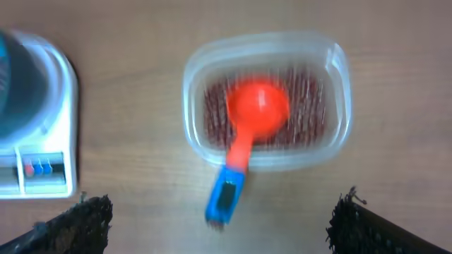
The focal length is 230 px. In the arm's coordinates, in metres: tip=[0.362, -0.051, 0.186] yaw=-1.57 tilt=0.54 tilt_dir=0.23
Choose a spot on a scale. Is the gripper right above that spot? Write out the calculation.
Scale: pixel (38, 124)
Where the gripper would land: (241, 177)
Gap right in the image: about -0.269 m
Gap up in the image: about 0.056 m
Image right, in the arm's axes = (cos(yaw), sin(yaw)) = (cos(-1.57), sin(-1.57)) = (0.001, -1.000)
Image up, in the arm's axes = (-sin(yaw), cos(yaw)) = (1.000, 0.001)
Move = gap right * image right + gap up * image up = -0.269 * (0.001, -1.000) + 0.056 * (1.000, 0.001) = (0.056, 0.269) m
New position = tip + move = (0.362, -0.051) + (0.056, 0.269) = (0.418, 0.218) m
Length of the move = sqrt(0.056^2 + 0.269^2) = 0.275 m
Lined up (within 0.02 m)? 0.275 >= 0.02, so no
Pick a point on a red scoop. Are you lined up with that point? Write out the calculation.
Red scoop: pixel (258, 101)
Where the gripper would land: (241, 177)
Gap right in the image: about 0.015 m
Gap up in the image: about 0.077 m
Image right, in the arm's axes = (cos(yaw), sin(yaw)) = (cos(-1.57), sin(-1.57)) = (0.001, -1.000)
Image up, in the arm's axes = (-sin(yaw), cos(yaw)) = (1.000, 0.001)
Move = gap right * image right + gap up * image up = 0.015 * (0.001, -1.000) + 0.077 * (1.000, 0.001) = (0.077, -0.015) m
New position = tip + move = (0.362, -0.051) + (0.077, -0.015) = (0.439, -0.066) m
Length of the move = sqrt(0.077^2 + (-0.015)^2) = 0.078 m
Lined up (within 0.02 m)? 0.078 >= 0.02, so no
